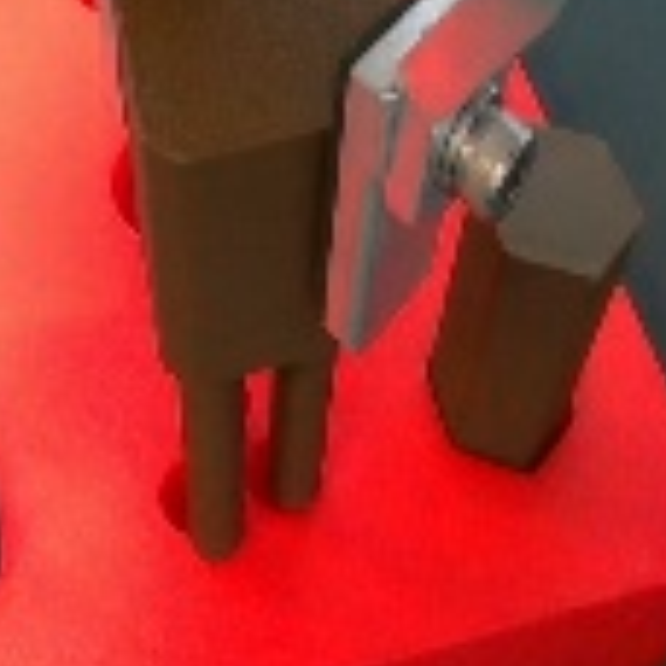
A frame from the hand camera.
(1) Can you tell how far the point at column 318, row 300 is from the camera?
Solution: 14.4 centimeters
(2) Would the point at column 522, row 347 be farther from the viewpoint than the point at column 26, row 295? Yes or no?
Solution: no
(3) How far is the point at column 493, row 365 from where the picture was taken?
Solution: 19.7 centimeters
